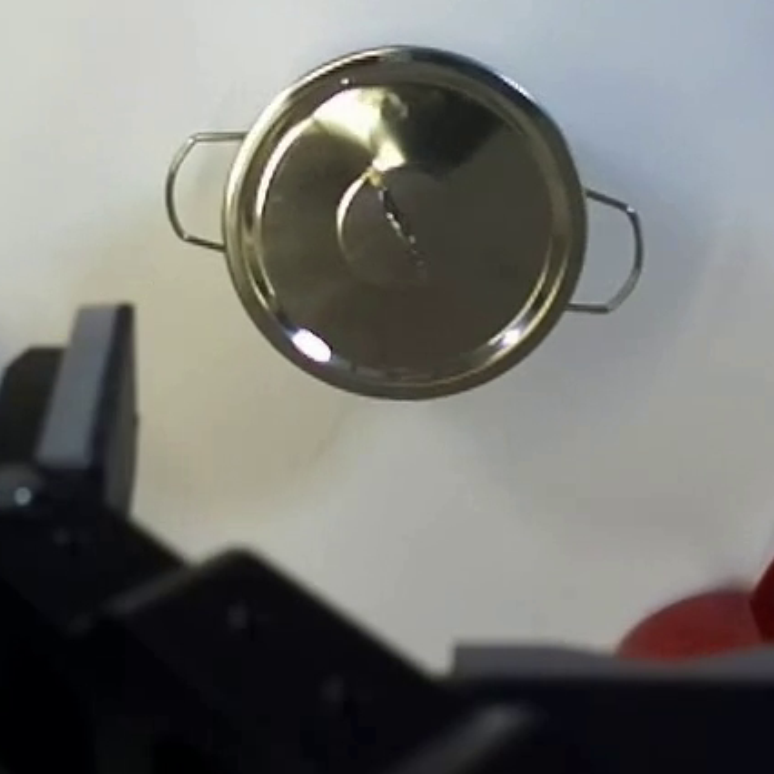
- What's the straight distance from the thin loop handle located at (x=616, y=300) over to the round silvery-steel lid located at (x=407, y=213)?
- ~11 cm
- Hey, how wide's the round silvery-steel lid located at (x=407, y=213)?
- ~10 cm
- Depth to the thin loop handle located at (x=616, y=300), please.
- ~43 cm
